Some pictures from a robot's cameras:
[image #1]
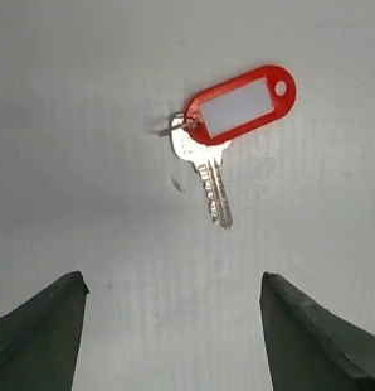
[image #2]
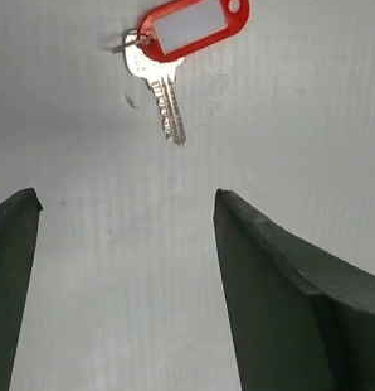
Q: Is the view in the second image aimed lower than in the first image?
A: Yes
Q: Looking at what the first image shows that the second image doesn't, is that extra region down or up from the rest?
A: Up
